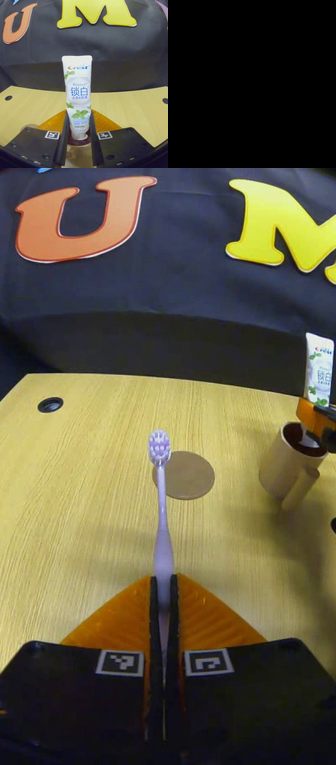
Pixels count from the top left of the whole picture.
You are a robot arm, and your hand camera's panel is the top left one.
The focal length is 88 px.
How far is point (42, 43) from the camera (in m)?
0.386
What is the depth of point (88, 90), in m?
0.116
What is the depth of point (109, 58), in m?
0.363
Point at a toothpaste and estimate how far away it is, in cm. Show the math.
Position in the image: (78, 93)
Edges: (66, 98), (90, 98)
Size in pixels = 90 - 66 = 24 px
Actual size ≈ 3.3 cm
Depth = focal length * actual size / size in pixels = 88 * 3.3 / 24 = 12.1 cm
